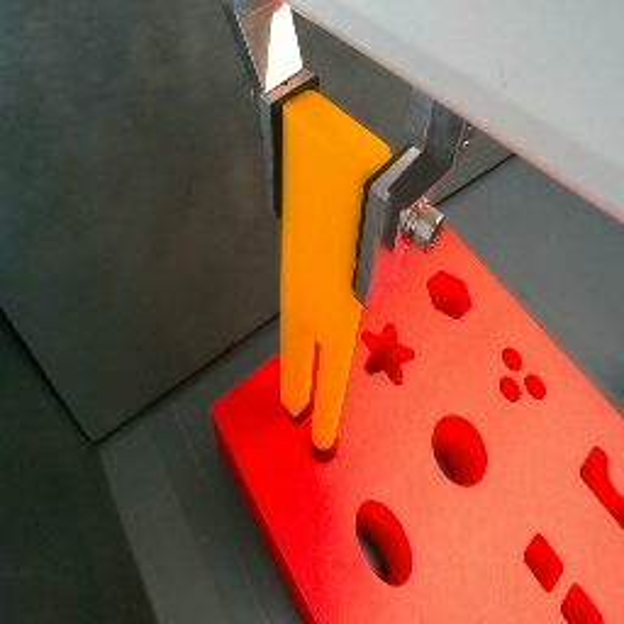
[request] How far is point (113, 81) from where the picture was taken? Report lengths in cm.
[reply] 24.6 cm or so.
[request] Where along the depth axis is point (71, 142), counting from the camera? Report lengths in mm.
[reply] It's 238 mm away.
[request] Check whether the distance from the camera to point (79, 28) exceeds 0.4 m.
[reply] No.
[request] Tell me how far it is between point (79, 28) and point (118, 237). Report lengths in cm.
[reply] Best guess: 9.8 cm.
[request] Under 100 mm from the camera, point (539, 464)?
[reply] No.
